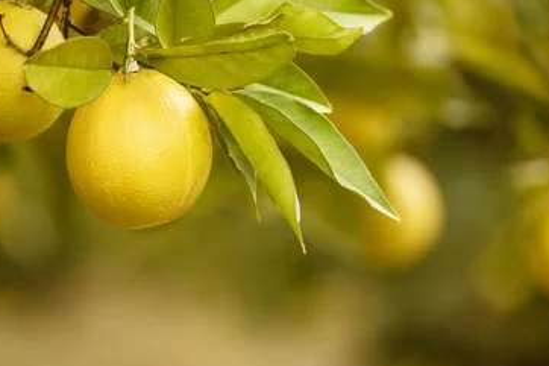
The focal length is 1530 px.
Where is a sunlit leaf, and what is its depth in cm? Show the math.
Position in the image: (319, 145)
Endpoints: (241, 91), (396, 214)
Span in pixels = sqrt((396 - 241)^2 + (214 - 91)^2) = 198 px
Physical span ≈ 9.8 cm
Depth = focal length * physical span / span in pixels = 1530 * 9.8 / 198 = 75.7 cm
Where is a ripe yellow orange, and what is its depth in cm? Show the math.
Position in the image: (140, 151)
Endpoints: (117, 225), (161, 73)
Span in pixels = sqrt((161 - 117)^2 + (225 - 73)^2) = 158 px
Physical span ≈ 7.6 cm
Depth = focal length * physical span / span in pixels = 1530 * 7.6 / 158 = 73.6 cm
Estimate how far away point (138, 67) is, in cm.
76.4
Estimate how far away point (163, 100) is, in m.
0.74
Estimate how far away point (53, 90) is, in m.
0.70
